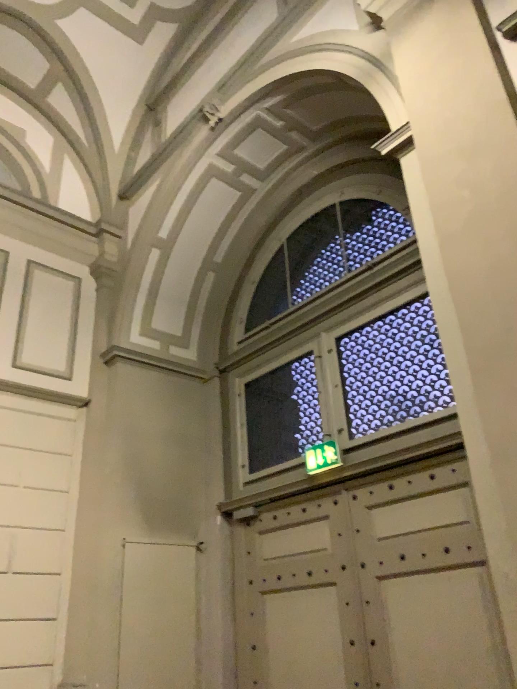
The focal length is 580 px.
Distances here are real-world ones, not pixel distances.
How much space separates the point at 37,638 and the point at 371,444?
3185 millimetres

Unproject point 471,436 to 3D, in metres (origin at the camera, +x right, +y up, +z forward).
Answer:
(0.99, -0.46, 2.66)

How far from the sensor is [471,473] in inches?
105

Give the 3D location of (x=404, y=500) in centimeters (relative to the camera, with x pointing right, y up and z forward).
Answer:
(108, -120, 423)

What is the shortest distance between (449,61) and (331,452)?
2.95m

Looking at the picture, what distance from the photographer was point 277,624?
4.82m

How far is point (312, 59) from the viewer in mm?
4578

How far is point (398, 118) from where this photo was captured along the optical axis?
357 cm

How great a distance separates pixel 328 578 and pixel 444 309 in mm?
2595

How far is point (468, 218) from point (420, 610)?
2.65 meters

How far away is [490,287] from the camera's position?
2656 mm

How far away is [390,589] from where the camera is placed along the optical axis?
162 inches

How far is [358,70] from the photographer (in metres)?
4.16

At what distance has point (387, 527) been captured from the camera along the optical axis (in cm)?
428

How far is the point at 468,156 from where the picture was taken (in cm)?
297

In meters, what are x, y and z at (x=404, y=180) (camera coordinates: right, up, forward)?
(0.91, 0.98, 3.57)
